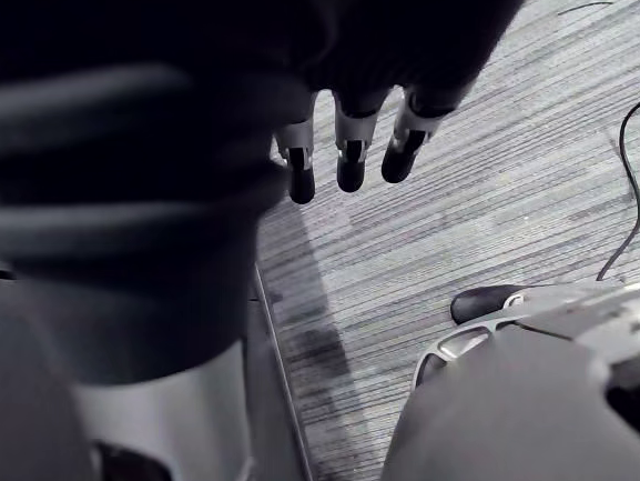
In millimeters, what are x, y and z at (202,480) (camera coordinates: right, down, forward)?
(-27, 55, 73)

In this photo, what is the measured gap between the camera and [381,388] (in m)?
0.574

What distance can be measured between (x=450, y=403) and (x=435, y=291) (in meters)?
0.451

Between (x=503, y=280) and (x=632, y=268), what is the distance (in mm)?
172

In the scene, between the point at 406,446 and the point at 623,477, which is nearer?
the point at 623,477

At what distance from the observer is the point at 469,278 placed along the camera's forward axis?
56.7cm

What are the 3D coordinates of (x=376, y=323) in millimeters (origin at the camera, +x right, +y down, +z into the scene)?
(101, 150, 598)

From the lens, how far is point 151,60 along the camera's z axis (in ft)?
0.123

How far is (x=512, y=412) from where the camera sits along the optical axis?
12.6cm

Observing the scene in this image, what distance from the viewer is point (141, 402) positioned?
60mm

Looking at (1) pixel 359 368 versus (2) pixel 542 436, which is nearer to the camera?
(2) pixel 542 436

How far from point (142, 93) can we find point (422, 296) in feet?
1.938

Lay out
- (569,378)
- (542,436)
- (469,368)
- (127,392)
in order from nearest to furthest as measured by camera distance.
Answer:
(127,392) → (542,436) → (569,378) → (469,368)

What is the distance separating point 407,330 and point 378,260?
13.3 centimetres

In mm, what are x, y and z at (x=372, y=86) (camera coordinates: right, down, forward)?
(12, -36, 80)

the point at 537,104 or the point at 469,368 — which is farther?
the point at 537,104

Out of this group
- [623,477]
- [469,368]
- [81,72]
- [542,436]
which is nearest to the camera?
[81,72]

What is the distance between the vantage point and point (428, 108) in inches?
4.19

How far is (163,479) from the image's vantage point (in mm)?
67

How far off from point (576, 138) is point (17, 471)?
0.747 metres

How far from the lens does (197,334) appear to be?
0.060 metres

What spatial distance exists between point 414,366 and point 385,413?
0.315ft

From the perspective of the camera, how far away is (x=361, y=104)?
91 millimetres
